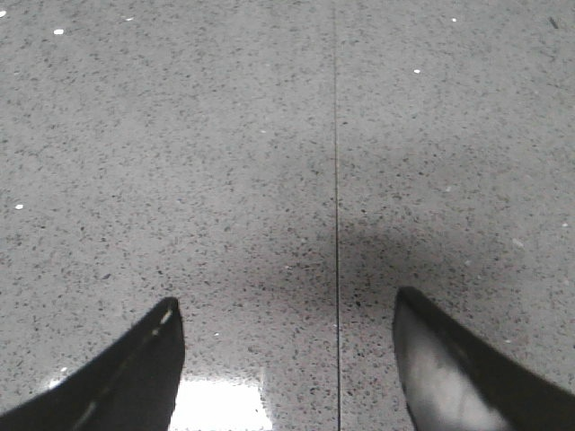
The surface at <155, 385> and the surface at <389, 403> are 0.230 m apart.
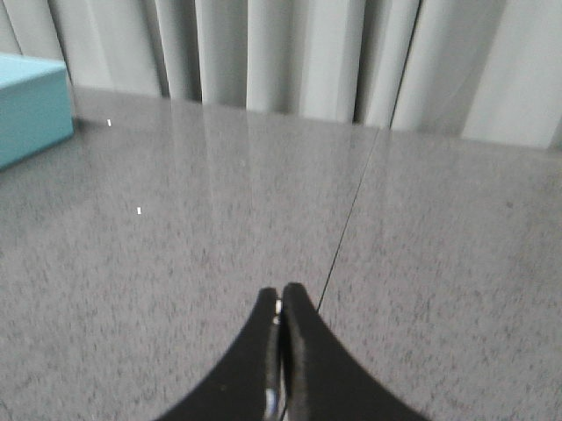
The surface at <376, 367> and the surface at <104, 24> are 0.724 m apart.
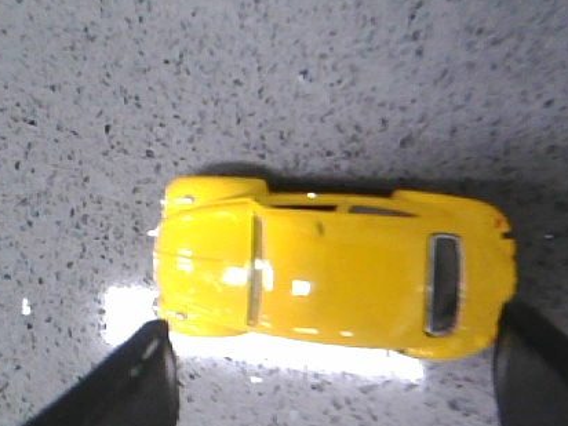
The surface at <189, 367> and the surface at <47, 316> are 0.050 m apart.
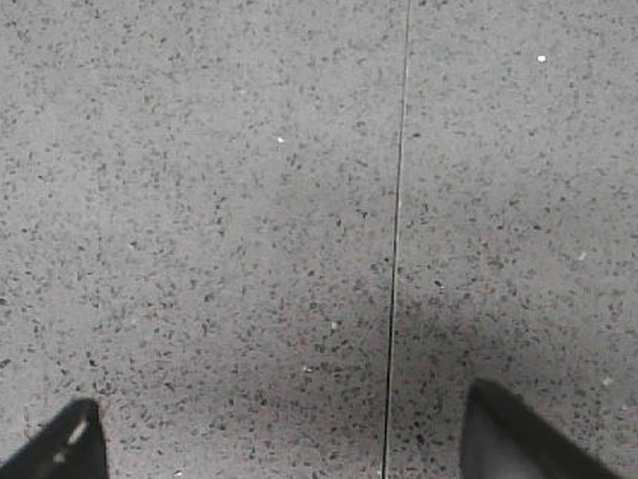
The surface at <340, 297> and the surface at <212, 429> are 0.073 m apart.
